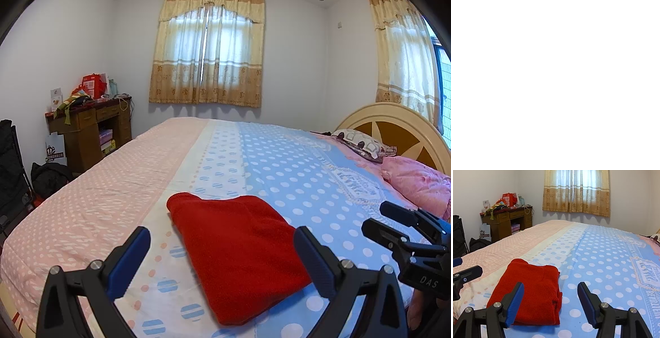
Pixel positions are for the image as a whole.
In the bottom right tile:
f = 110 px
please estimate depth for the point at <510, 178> 2.01 m
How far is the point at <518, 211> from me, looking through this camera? 2.00 m
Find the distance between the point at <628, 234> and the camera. 1.09 m
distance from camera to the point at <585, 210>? 2.03 m
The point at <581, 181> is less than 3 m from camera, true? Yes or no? Yes
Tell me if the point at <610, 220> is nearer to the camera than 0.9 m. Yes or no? No
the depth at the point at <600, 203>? 1.84 m
